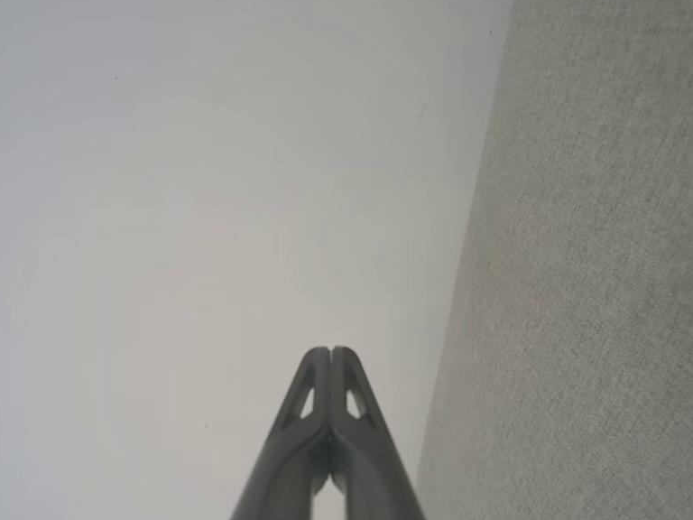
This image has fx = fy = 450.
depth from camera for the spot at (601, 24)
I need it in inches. roughly 7.9 in
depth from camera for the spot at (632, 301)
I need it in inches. roughly 6.9 in
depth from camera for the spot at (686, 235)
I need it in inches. roughly 6.0 in
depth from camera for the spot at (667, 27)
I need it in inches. roughly 6.4 in
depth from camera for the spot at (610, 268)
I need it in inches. roughly 7.4 in
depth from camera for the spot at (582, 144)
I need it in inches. roughly 8.4 in
